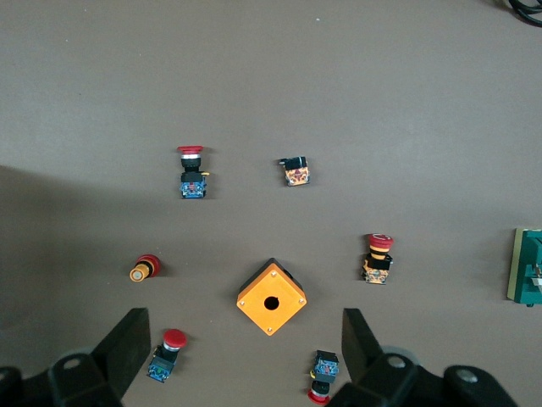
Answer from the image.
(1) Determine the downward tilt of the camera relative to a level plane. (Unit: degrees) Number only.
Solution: 83
